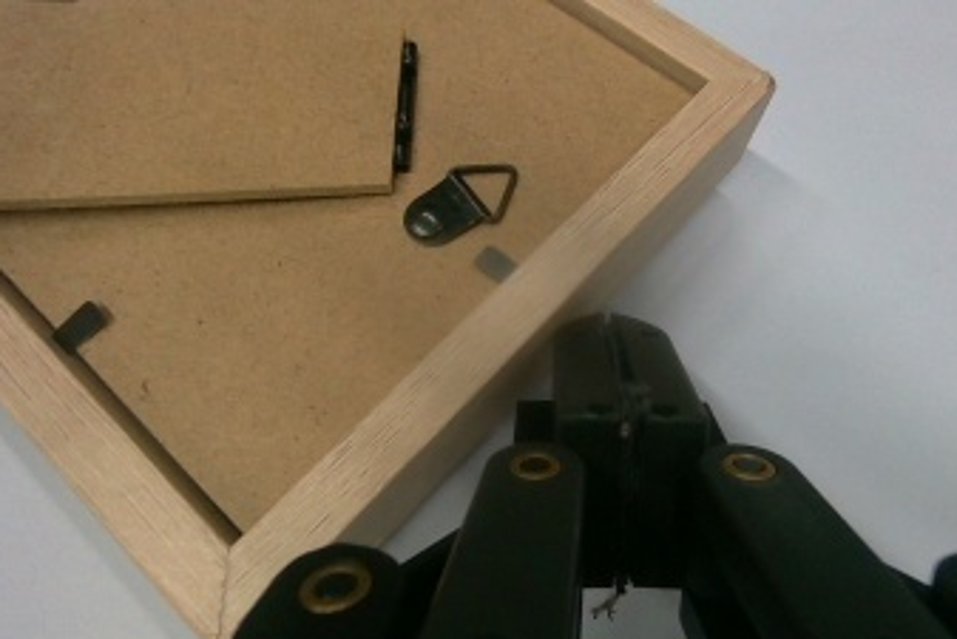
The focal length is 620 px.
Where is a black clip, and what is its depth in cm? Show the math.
Location: (447, 208)
Edges: (407, 223), (515, 178)
Size in pixels = √((515 − 407)² + (223 − 178)²) = 117 px
Real size ≈ 1.9 cm
Distance from the camera = focal length × real size ÷ size in pixels = 620 × 1.9 ÷ 117 = 10.1 cm
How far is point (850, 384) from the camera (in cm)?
11.8
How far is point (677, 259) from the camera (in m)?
0.128
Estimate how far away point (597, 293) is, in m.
0.096
